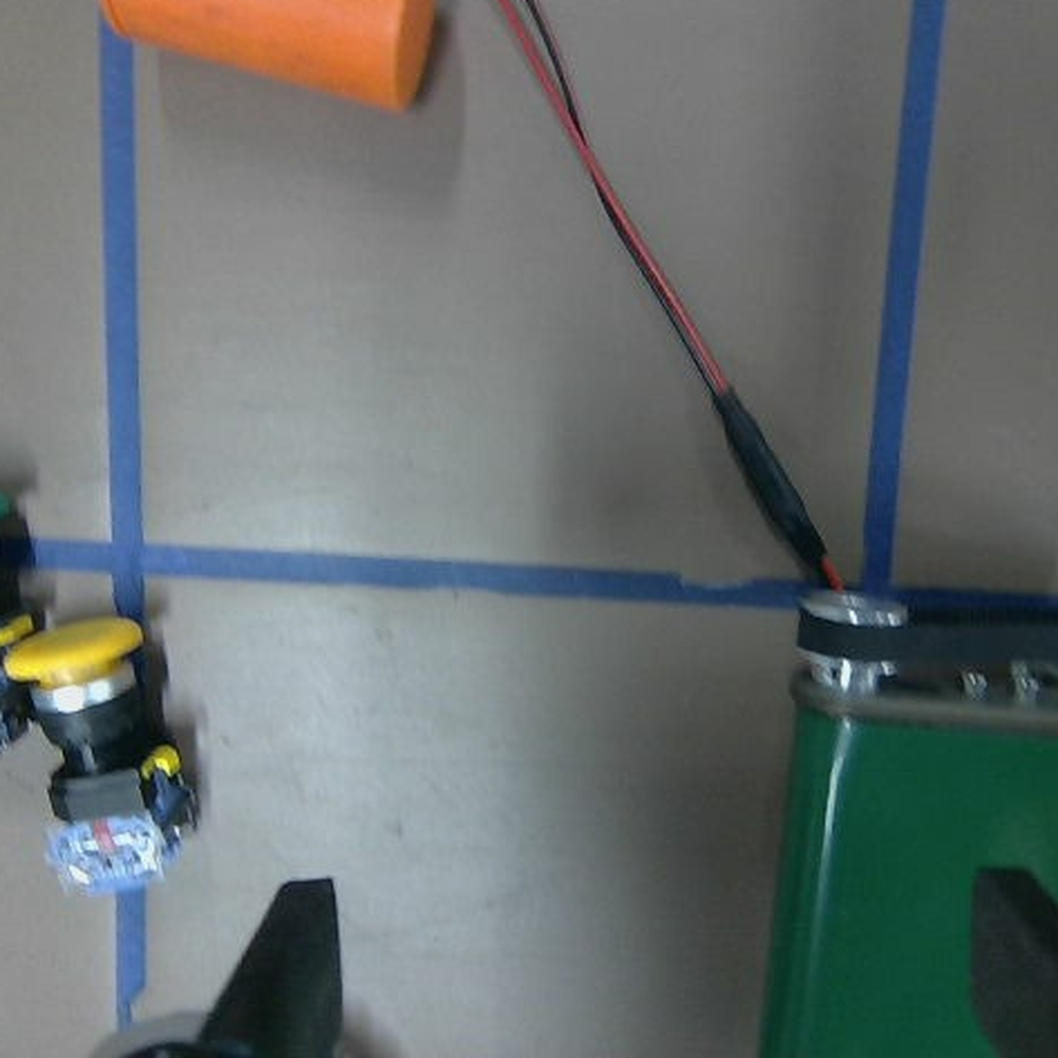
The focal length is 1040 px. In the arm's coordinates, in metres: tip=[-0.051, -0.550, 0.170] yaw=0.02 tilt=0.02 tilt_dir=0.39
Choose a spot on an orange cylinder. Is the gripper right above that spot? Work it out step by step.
Orange cylinder: at (352, 41)
Going straight down, the gripper lands at: (599, 644)
Error right in the picture ≈ -0.064 m
Error up in the picture ≈ 0.172 m
Picture right, in the arm's axes = (cos(yaw), sin(yaw)) = (cos(0.02), sin(0.02)) = (1.000, 0.020)
Picture up, in the arm's axes = (-sin(yaw), cos(yaw)) = (-0.020, 1.000)
Move = error right · picture right + error up · picture up = -0.064 · (1.000, 0.020) + 0.172 · (-0.020, 1.000) = (-0.067, 0.171) m
New position = tip + move = (-0.051, -0.550) + (-0.067, 0.171) = (-0.118, -0.379) m
Length of the move = √((-0.067)² + 0.171²) = 0.184 m
Lined up (within 0.02 m)? 0.184 ≥ 0.02, so no
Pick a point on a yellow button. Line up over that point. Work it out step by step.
Yellow button: at (79, 654)
Going straight down, the gripper lands at: (599, 644)
Error right in the picture ≈ -0.154 m
Error up in the picture ≈ 0.007 m
Picture right, in the arm's axes = (cos(yaw), sin(yaw)) = (cos(0.02), sin(0.02)) = (1.000, 0.020)
Picture up, in the arm's axes = (-sin(yaw), cos(yaw)) = (-0.020, 1.000)
Move = error right · picture right + error up · picture up = -0.154 · (1.000, 0.020) + 0.007 · (-0.020, 1.000) = (-0.154, 0.004) m
New position = tip + move = (-0.051, -0.550) + (-0.154, 0.004) = (-0.205, -0.546) m
Length of the move = √((-0.154)² + 0.004²) = 0.154 m
Lined up before the move (within 0.02 m)? 0.154 ≥ 0.02, so no
